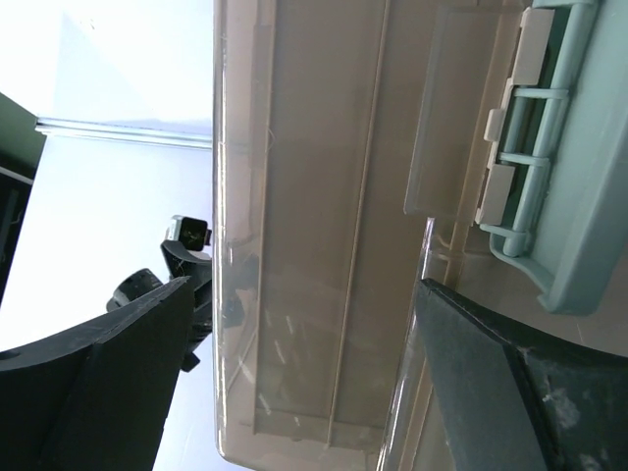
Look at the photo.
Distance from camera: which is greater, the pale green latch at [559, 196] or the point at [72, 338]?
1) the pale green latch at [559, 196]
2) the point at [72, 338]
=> 1
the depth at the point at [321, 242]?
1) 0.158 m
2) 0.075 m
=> 1
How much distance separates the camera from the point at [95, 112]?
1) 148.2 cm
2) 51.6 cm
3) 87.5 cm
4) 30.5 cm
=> 3
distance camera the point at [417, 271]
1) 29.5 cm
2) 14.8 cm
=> 2
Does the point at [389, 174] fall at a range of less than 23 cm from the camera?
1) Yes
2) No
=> 1
